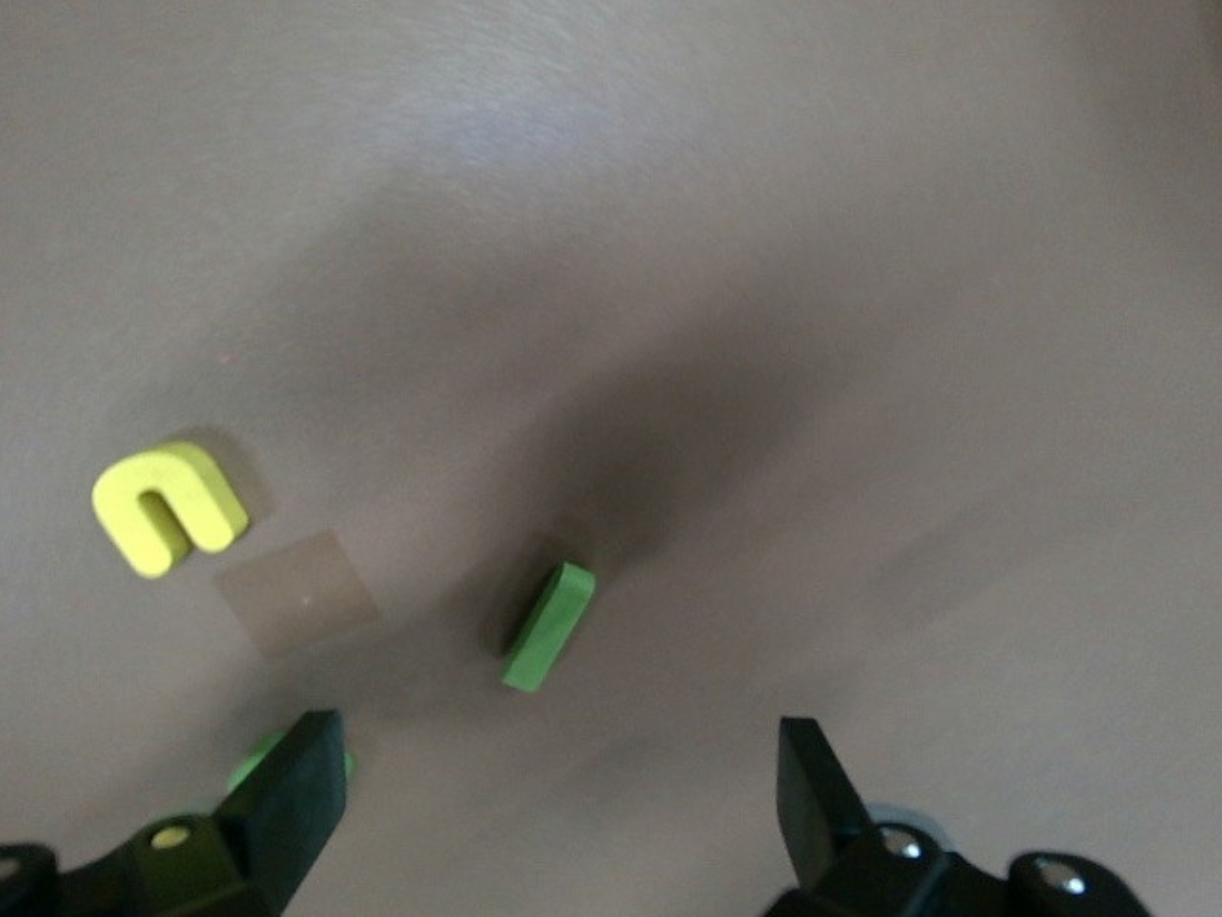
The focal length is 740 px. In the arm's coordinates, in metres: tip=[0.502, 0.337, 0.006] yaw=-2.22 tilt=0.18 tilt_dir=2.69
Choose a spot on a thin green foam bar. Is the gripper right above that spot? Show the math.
Thin green foam bar: at (548, 623)
Going straight down, the gripper lands at: (568, 695)
Gap right in the image ≈ -0.003 m
Gap up in the image ≈ 0.024 m
Image right, in the arm's axes = (cos(yaw), sin(yaw)) = (cos(-2.22), sin(-2.22)) = (-0.605, -0.797)
Image up, in the arm's axes = (-sin(yaw), cos(yaw)) = (0.797, -0.605)
Move = gap right × image right + gap up × image up = -0.003 × (-0.605, -0.797) + 0.024 × (0.797, -0.605) = (0.021, -0.012) m
Goal = tip + move = (0.502, 0.337) + (0.021, -0.012) = (0.523, 0.325) m
Distance to move = √(0.021² + (-0.012)²) = 0.024 m
Lined up (within 0.02 m)? 0.024 ≥ 0.02, so no
